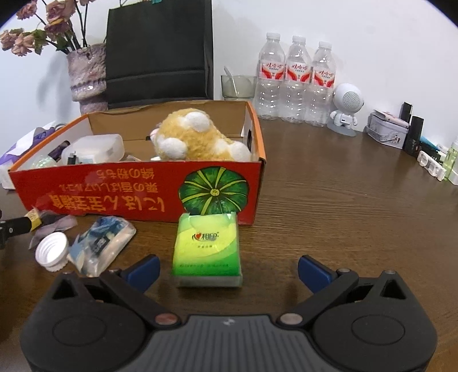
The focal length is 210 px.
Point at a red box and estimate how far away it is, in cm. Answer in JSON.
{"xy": [145, 190], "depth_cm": 17.8}
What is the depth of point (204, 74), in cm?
37.8
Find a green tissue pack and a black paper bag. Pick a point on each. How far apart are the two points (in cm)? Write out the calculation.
Green tissue pack: pixel (207, 253), depth ≈ 15.4 cm
Black paper bag: pixel (159, 47), depth ≈ 34.7 cm
Gap in the image plane ≈ 40.4 cm
Depth gap = 34.7 - 15.4 = 19.3 cm
Distance = sqrt(gap in the image plane^2 + depth gap^2) = sqrt(40.4^2 + 19.3^2) = 44.8 cm
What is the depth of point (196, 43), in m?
0.334
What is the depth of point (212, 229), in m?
0.173
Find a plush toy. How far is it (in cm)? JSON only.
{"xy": [188, 134], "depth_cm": 18.1}
